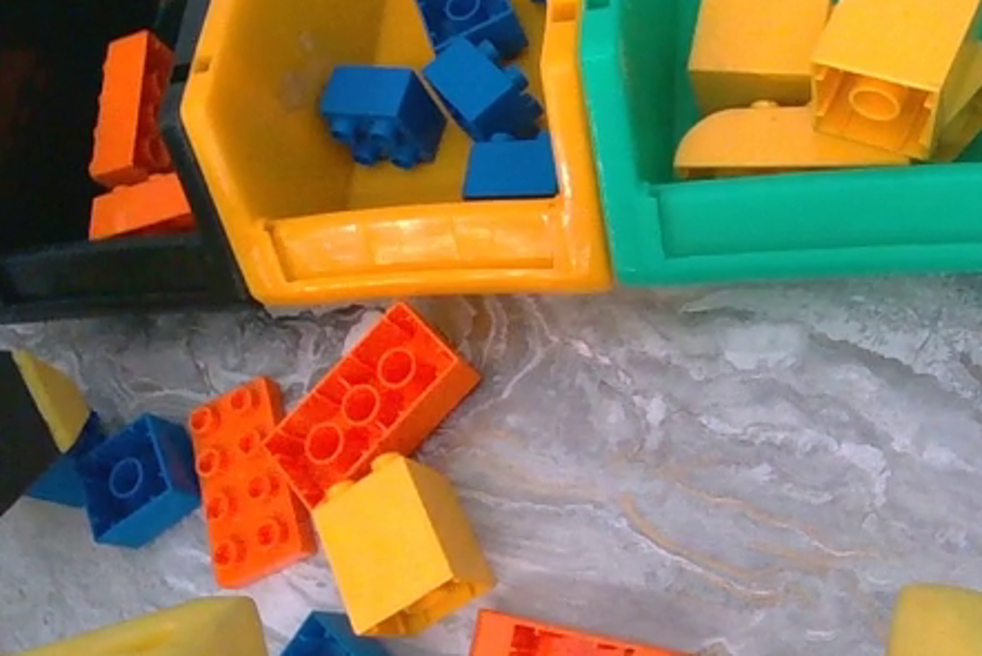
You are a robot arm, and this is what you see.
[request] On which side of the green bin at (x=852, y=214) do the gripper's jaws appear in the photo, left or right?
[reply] Left.
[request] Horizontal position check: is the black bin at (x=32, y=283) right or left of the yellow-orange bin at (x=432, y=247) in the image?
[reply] Left.
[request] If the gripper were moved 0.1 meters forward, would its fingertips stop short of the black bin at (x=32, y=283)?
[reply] Yep.
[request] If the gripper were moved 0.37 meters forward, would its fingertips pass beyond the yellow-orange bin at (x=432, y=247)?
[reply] Yep.
